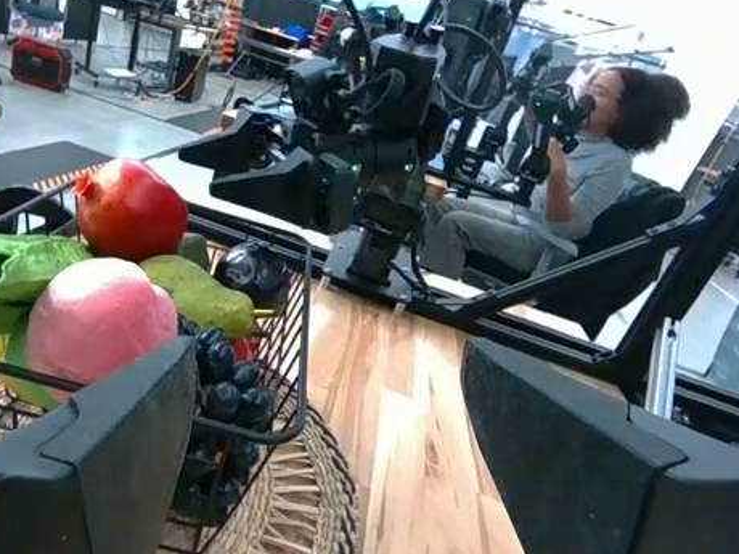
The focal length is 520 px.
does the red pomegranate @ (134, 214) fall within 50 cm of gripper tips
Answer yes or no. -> yes
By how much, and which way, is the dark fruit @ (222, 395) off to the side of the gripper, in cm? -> left by 4.7 cm
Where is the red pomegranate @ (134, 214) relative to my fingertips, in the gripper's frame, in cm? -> left by 12.6 cm, down by 3.4 cm, forward by 27.3 cm
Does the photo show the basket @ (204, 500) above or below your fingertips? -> below
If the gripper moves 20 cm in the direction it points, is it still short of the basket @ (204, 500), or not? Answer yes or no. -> no
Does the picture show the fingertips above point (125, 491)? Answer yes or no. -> yes
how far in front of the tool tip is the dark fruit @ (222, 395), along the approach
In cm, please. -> 13.4 cm
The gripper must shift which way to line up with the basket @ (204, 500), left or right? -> left
